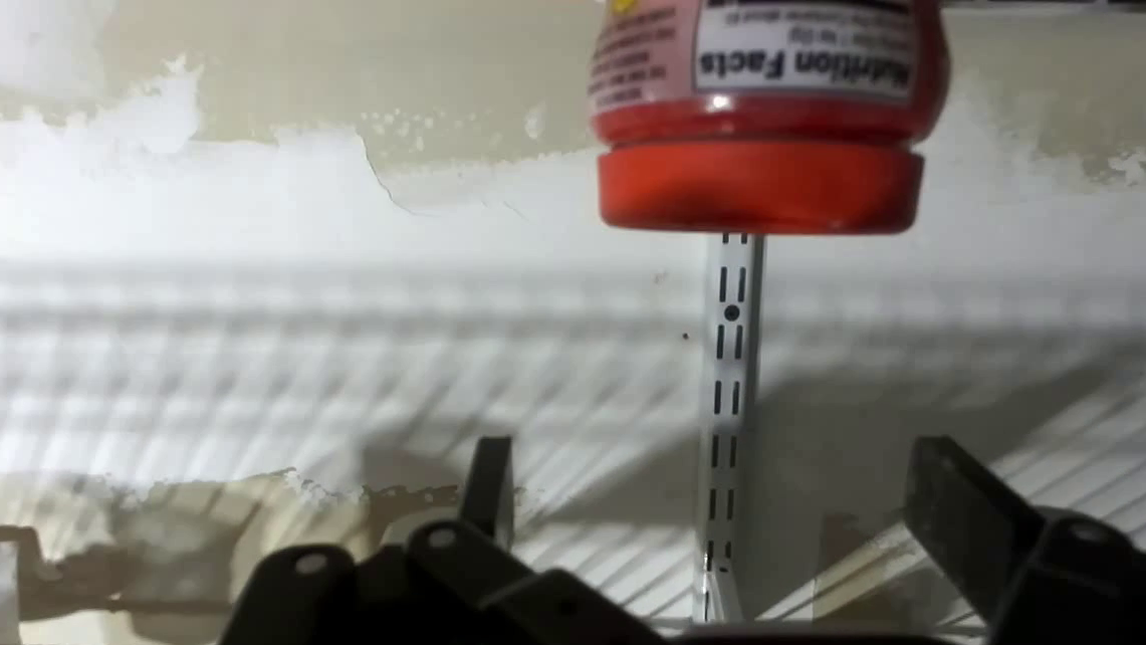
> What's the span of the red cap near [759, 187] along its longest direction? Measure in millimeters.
around 59 mm
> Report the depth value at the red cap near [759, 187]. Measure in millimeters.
around 125 mm
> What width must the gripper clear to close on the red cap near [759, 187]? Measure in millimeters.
around 16 mm
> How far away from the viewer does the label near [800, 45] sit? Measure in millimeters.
around 117 mm
